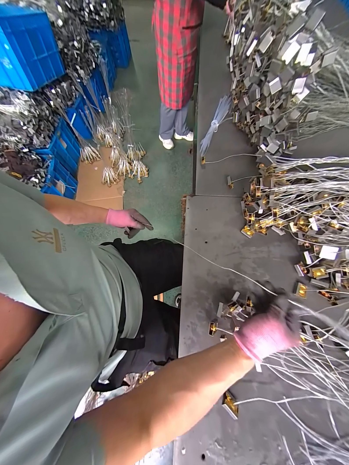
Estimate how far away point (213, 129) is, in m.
0.669
